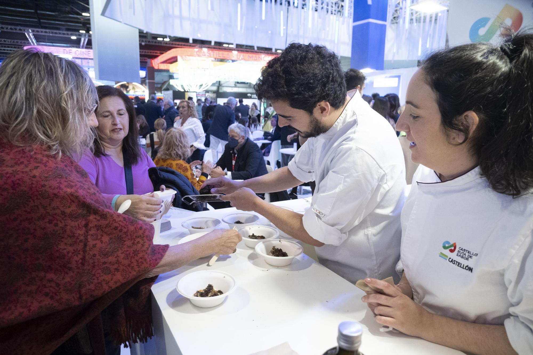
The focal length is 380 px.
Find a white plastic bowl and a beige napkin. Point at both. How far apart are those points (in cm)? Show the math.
White plastic bowl: at (202, 283), depth ≈ 110.0 cm
Beige napkin: at (371, 288), depth ≈ 94.5 cm
Offset in the image plane ≈ 44.5 cm
Depth offset = 110.0 − 94.5 = 15.5 cm
Total distance = √(offset in the image plane² + depth offset²) = √(44.5² + 15.5²) = 47.1 cm
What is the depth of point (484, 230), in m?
0.848
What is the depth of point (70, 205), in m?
0.874
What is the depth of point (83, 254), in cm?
89.4
